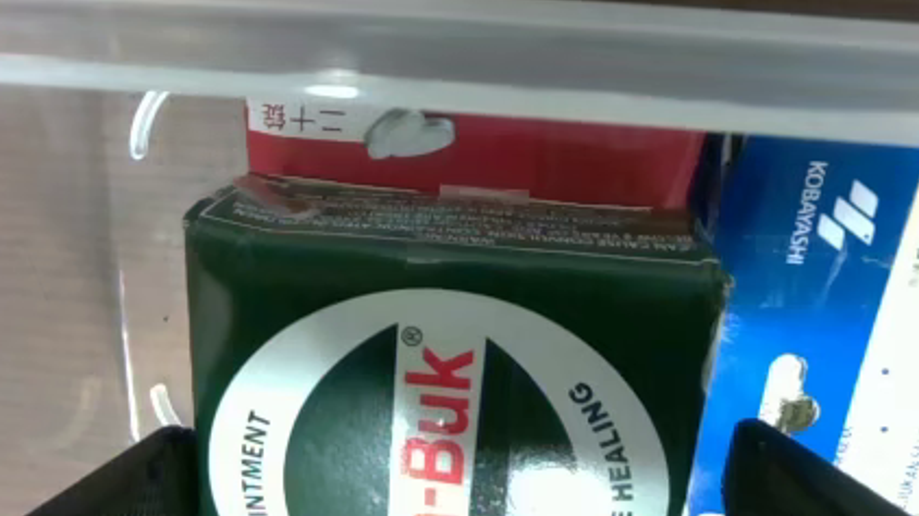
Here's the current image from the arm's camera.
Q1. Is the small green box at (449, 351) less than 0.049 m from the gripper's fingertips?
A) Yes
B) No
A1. A

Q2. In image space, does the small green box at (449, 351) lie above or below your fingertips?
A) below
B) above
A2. B

